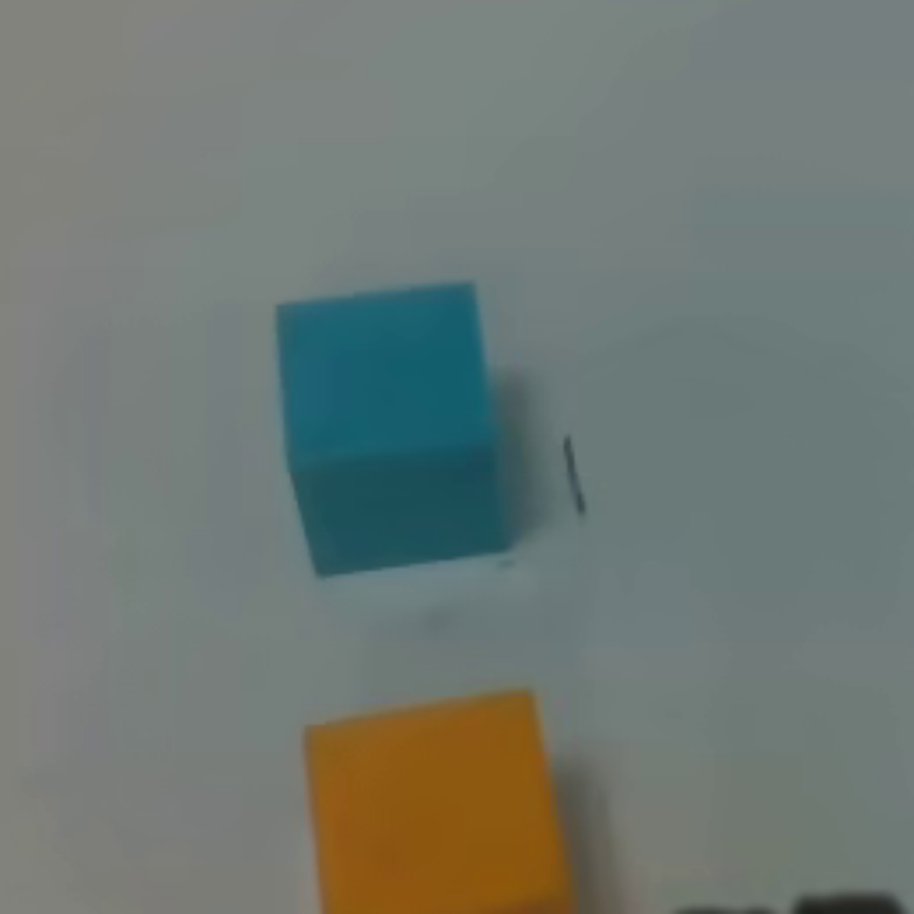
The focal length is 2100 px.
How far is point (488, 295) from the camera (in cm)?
47.7
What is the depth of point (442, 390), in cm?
40.8
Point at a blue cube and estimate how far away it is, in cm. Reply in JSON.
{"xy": [383, 369], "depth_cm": 41.1}
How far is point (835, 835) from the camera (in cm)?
39.6
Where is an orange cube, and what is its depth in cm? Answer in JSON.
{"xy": [446, 877], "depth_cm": 34.7}
